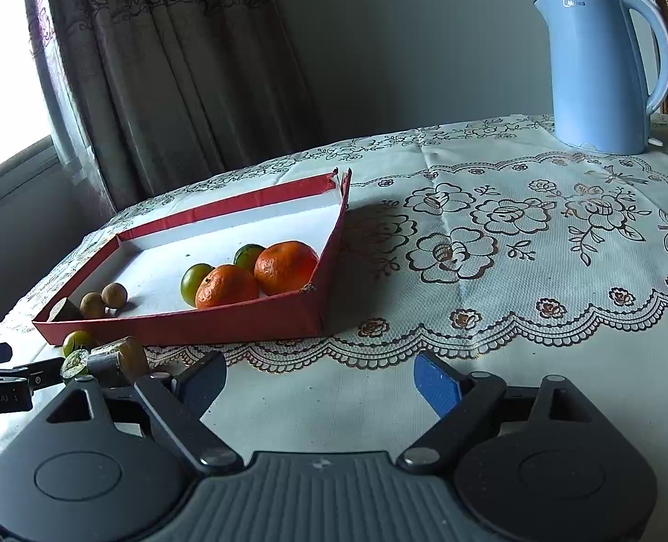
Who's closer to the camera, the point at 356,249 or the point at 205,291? The point at 205,291.
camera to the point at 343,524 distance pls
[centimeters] 4.1 centimeters.
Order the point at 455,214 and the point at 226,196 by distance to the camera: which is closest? The point at 455,214.
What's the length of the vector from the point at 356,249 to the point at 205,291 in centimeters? 12.0 centimeters.
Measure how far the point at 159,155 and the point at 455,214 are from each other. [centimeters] 79.3 centimeters.
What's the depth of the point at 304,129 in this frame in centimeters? 126.8 centimeters.
